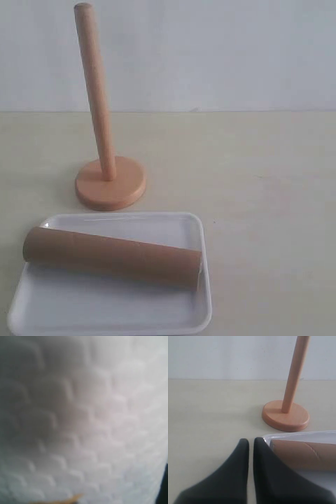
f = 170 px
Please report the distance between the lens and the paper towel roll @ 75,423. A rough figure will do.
5 cm
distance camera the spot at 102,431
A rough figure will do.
5 cm
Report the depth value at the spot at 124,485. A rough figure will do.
6 cm
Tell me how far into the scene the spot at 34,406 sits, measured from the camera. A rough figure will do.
5 cm
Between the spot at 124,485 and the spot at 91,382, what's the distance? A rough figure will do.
4 cm
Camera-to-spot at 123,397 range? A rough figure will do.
5 cm
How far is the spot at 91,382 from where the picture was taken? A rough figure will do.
4 cm
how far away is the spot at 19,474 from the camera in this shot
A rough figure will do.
5 cm
